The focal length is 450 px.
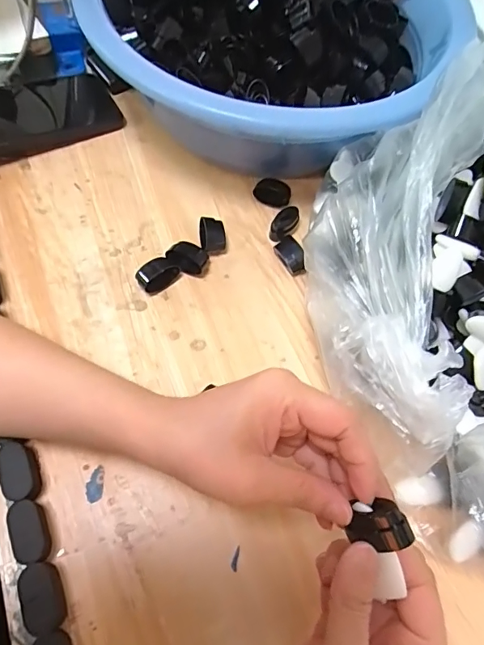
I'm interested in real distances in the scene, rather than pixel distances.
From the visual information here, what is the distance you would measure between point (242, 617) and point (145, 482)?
10.4 centimetres

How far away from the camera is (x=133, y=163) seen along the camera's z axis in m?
0.446

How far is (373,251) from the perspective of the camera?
0.923 ft

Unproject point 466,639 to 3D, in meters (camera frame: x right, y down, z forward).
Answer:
(0.142, 0.201, 0.284)

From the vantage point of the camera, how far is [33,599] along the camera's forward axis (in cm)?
25.4

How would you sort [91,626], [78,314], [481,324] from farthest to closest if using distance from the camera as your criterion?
[78,314], [481,324], [91,626]

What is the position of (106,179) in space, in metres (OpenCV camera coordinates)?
(-0.129, -0.137, 0.431)

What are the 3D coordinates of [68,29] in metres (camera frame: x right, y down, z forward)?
(-0.188, -0.317, 0.491)

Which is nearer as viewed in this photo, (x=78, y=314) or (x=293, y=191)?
(x=78, y=314)

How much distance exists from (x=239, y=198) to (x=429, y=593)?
35.1 cm

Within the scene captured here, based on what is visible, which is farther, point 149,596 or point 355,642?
point 149,596

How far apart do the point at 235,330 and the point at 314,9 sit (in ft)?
1.049

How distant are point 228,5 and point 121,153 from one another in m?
0.183

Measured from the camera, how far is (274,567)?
292 mm

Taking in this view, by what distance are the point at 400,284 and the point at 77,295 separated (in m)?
0.250

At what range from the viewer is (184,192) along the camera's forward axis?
1.425ft

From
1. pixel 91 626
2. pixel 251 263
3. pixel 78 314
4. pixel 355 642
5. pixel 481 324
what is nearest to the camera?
pixel 355 642

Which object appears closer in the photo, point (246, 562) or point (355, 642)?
point (355, 642)

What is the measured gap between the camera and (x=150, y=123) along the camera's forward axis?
0.480 metres

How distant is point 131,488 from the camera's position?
308 mm

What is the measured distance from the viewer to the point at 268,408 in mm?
212

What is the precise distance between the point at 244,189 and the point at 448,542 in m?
0.337

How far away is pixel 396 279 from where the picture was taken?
0.889 feet
